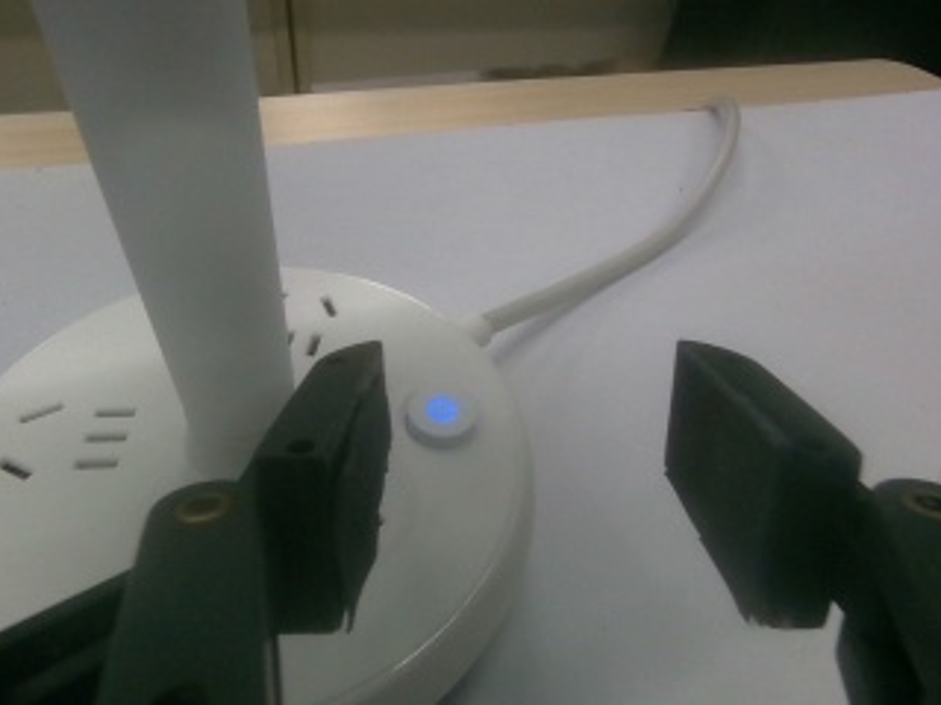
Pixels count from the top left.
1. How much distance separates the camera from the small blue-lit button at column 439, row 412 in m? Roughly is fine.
Looks like 0.14 meters.
